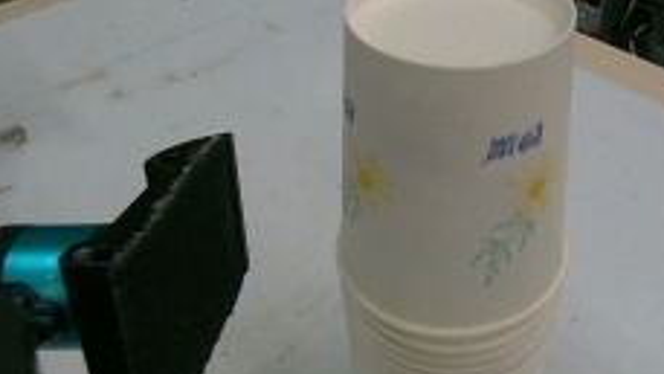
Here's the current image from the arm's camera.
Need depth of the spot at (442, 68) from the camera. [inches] 4.9 inches.
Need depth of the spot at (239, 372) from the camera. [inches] 11.5 inches.
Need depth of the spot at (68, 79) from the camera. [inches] 19.7 inches.
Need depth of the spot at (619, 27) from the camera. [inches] 63.5 inches.
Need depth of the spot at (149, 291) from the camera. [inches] 3.1 inches.
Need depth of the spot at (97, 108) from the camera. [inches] 18.4 inches.
